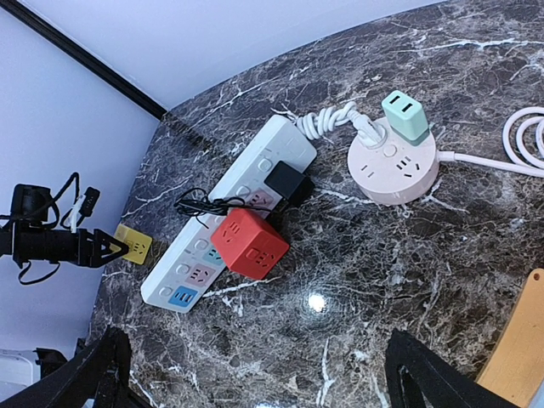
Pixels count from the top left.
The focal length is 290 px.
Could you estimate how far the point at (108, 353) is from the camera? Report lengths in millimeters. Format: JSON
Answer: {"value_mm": 77}
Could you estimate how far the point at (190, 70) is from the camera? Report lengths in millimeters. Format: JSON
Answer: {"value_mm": 699}
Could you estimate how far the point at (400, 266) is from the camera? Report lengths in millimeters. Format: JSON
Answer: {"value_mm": 257}
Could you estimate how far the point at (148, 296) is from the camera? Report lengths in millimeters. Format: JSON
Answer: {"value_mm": 350}
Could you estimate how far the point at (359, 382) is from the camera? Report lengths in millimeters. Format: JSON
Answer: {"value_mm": 228}
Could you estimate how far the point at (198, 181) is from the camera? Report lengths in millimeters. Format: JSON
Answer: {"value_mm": 536}
